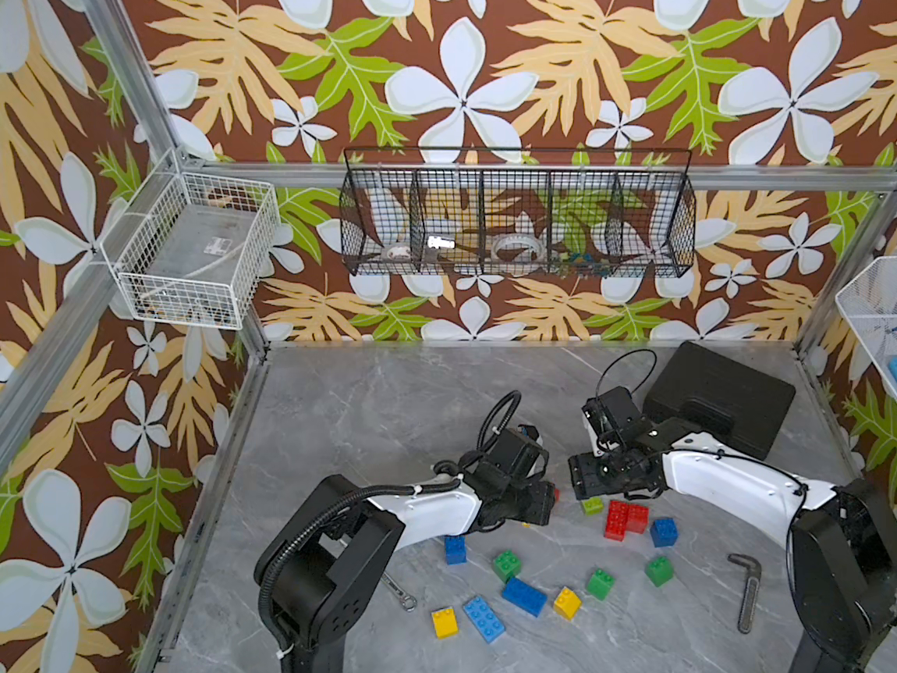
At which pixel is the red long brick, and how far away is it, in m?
(622, 519), 0.949 m
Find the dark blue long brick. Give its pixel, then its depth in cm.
(533, 600), 87.6 cm
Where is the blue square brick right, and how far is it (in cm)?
(665, 531), 92.9 cm
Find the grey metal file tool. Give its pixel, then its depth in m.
(744, 623), 0.863 m
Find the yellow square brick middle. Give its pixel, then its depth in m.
(568, 605), 0.867 m
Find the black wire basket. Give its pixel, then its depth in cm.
(515, 212), 99.6 cm
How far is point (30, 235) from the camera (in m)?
0.650
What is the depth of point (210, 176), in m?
0.916
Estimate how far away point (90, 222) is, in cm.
75.9
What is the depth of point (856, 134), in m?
0.917
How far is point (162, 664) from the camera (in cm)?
84.9
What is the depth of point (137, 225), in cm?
81.5
